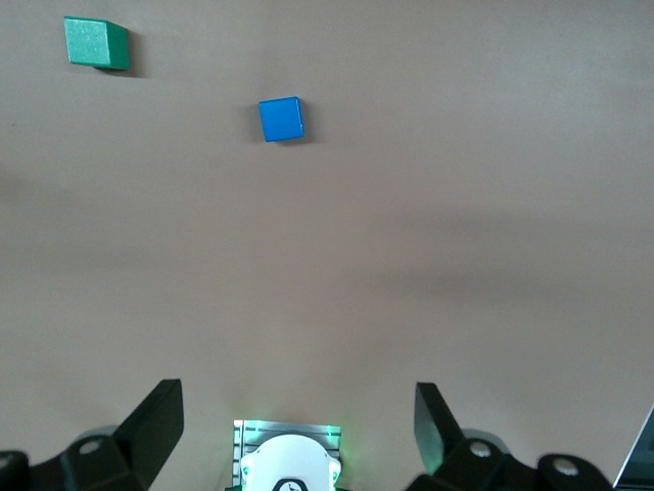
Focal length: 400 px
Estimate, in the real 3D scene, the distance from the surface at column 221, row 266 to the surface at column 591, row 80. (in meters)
Approximately 0.593 m.
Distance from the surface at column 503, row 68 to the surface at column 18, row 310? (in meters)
Approximately 0.809 m.
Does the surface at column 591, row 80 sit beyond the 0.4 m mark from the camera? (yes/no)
Yes.
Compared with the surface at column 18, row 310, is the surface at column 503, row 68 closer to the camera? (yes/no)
Yes.
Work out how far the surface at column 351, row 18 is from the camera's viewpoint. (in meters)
Approximately 0.504 m.
